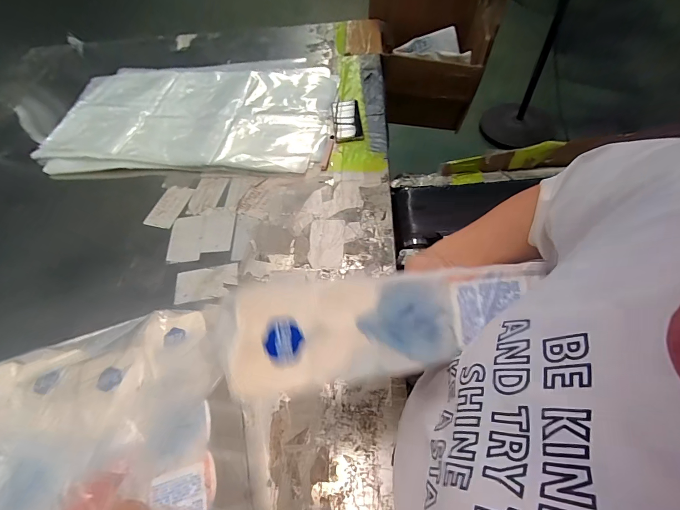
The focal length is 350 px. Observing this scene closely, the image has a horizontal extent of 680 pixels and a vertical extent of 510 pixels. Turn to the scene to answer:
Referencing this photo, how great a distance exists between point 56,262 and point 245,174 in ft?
1.465

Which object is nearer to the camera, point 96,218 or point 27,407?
point 27,407

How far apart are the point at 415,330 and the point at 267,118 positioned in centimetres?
80.5

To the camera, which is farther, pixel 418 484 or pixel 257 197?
pixel 257 197

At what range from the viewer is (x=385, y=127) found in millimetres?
933

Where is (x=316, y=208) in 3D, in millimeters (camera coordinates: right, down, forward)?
(-53, -107, 792)

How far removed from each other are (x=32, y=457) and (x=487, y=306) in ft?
1.859

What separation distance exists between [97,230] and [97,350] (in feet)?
1.353

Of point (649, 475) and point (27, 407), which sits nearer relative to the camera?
point (649, 475)

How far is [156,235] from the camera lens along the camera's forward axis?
2.595ft

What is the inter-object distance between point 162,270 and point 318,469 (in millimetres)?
498

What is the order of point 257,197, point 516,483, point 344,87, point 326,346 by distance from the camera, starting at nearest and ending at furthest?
point 516,483
point 326,346
point 257,197
point 344,87

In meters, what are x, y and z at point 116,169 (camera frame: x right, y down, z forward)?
(-0.585, -0.224, 0.906)

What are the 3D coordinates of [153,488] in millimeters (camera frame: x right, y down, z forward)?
(-221, 277, 411)

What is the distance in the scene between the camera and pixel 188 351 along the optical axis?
19.48 inches

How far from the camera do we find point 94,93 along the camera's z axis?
1.066 m

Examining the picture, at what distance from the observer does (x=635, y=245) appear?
23.5 cm

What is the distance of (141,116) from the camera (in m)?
0.978

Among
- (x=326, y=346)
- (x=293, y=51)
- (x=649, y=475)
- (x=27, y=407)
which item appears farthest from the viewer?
(x=293, y=51)

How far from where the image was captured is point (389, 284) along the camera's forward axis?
1.094 ft

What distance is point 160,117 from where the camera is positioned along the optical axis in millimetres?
991

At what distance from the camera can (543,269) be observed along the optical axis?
0.401 meters

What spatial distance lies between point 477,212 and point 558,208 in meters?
0.403
